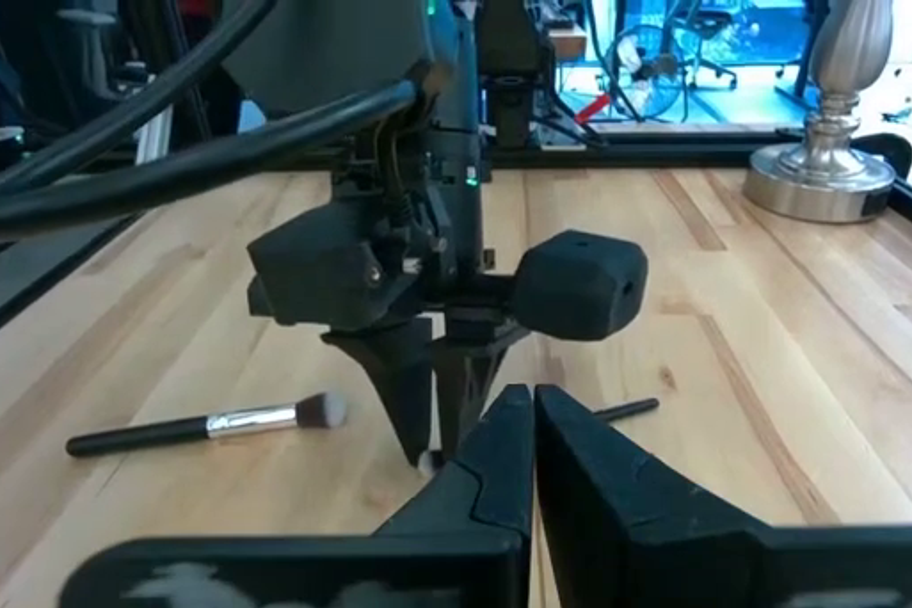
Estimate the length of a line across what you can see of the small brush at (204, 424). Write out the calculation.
Actual size: about 14.1 cm
Edges: (69, 441), (346, 408)
Apparent size = sqrt((346 - 69)^2 + (441 - 408)^2) = 279 px
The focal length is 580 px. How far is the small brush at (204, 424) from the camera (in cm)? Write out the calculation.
Distance from the camera = focal length * actual size / apparent size = 580 * 14.1 / 279 = 29.3 cm
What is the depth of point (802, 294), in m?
0.419
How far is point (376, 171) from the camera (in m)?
0.220
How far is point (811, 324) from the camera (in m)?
0.388
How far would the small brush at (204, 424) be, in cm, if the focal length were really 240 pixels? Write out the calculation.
Distance from the camera = focal length * actual size / apparent size = 240 * 14.1 / 279 = 12.1 cm
